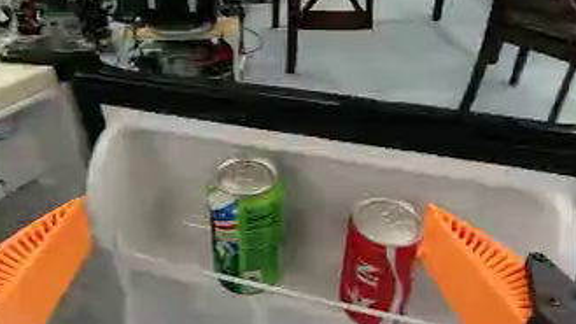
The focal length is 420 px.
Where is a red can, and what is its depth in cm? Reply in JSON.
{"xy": [382, 260], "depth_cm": 30.1}
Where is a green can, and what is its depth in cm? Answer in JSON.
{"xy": [245, 219], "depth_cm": 32.7}
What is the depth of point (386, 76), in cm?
215.0
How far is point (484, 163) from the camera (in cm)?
30.2
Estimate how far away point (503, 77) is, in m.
2.11
